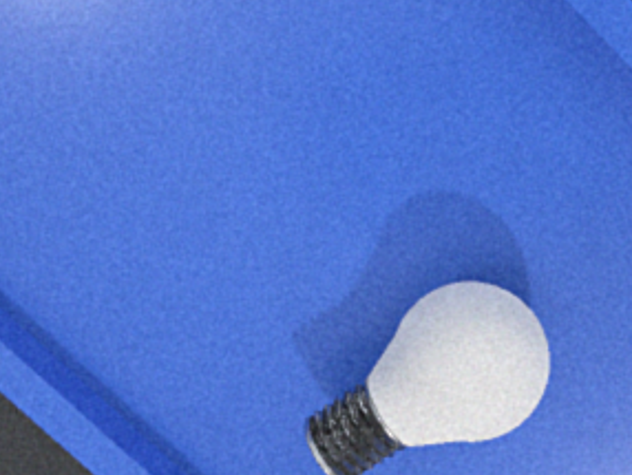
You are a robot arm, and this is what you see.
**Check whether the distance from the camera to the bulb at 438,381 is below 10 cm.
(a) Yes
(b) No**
(b)

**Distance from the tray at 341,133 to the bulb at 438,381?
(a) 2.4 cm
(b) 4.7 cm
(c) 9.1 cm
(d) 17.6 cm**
(b)

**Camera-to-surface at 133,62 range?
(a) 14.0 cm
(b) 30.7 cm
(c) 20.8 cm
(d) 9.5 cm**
(c)

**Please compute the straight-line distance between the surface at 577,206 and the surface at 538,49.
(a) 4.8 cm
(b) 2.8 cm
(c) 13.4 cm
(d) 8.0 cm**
(b)

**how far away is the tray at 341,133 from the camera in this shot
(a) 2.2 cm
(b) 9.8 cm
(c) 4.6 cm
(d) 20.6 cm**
(d)

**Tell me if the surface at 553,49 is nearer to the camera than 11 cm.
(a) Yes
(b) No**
(b)

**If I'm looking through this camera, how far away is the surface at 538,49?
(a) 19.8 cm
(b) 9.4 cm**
(a)

